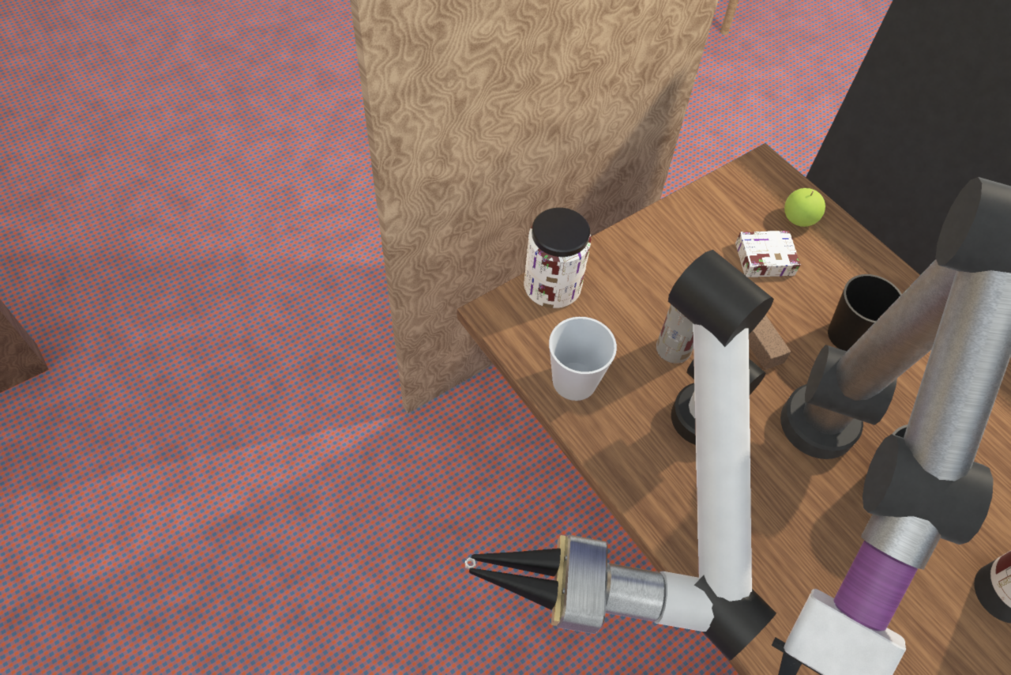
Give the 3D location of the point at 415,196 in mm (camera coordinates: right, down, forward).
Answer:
(-144, -227, 1331)

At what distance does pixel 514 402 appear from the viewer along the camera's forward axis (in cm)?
191.4

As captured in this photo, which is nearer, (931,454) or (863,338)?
(931,454)

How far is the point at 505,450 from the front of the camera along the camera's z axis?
6.064 ft

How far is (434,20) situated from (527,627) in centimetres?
114.3

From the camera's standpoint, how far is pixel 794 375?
122.0cm

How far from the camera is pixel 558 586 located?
0.81m

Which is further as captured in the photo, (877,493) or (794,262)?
(794,262)

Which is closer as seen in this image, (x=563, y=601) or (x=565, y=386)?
(x=563, y=601)

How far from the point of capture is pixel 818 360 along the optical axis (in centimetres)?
109.6

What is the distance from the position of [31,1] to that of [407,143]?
2.09 metres

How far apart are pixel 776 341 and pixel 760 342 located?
0.02 metres

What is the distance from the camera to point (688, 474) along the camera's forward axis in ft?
3.70

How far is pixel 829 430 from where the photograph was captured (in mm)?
1121

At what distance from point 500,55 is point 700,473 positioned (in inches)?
27.62

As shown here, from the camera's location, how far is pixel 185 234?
2141mm

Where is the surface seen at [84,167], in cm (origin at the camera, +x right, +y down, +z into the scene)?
(-114.3, -46.3, 225.2)

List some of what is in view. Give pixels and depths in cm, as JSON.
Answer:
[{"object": "jar", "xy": [557, 257], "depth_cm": 116.5}, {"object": "cup", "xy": [866, 302], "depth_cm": 124.0}]
